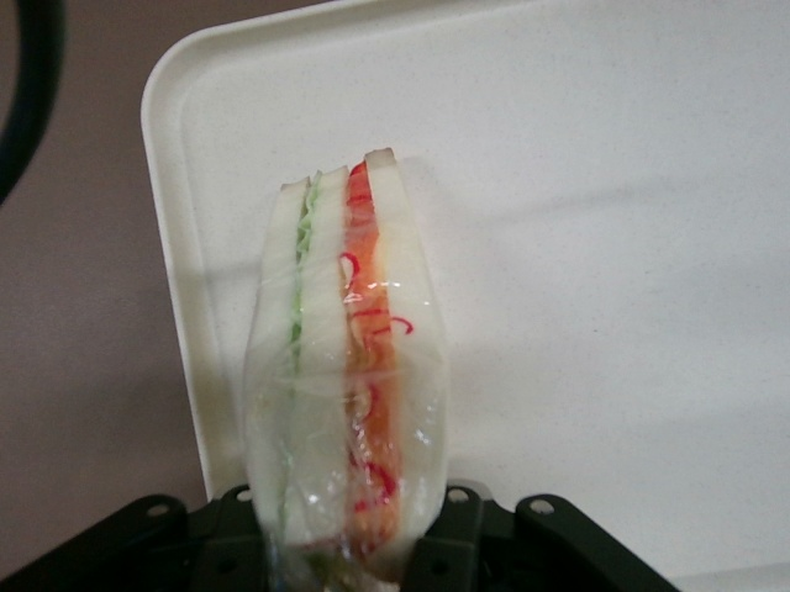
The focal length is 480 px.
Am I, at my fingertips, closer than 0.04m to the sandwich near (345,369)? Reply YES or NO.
NO.
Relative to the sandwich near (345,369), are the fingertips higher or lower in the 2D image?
Lower.
